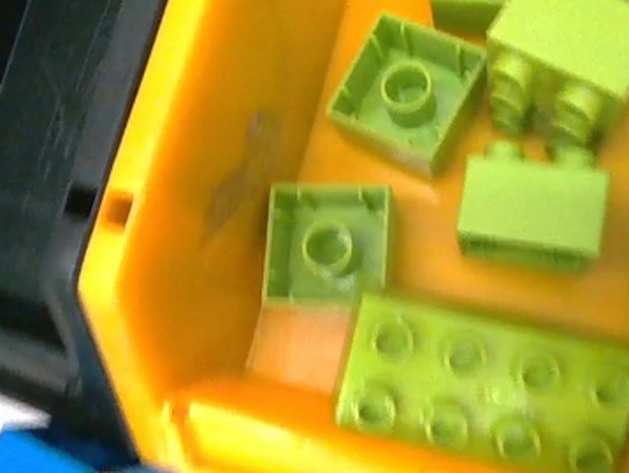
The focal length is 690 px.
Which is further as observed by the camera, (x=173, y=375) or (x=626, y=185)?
(x=626, y=185)

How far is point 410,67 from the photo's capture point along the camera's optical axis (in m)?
0.18

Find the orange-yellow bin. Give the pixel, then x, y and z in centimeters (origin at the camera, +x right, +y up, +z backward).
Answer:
[216,83], at (-2.1, 3.3, -14.9)

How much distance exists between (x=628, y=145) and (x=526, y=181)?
0.04 metres

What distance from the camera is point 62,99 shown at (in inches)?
9.39

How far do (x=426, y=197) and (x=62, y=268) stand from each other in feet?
0.34

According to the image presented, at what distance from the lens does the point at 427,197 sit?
19.7 cm

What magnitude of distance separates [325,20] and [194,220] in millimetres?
80

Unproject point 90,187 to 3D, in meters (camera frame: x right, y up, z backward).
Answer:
(-0.046, 0.010, -0.138)

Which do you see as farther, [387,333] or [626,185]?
[626,185]

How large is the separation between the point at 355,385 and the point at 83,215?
0.227 ft

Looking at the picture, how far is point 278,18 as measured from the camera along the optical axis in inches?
6.68

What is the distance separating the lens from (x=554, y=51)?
0.488 ft

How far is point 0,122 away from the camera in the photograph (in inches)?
9.58

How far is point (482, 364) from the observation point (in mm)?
150

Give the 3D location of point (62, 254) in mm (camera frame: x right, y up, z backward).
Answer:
(-51, -4, -137)

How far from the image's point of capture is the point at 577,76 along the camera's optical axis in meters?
0.15

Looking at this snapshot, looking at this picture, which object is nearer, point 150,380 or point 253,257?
point 150,380
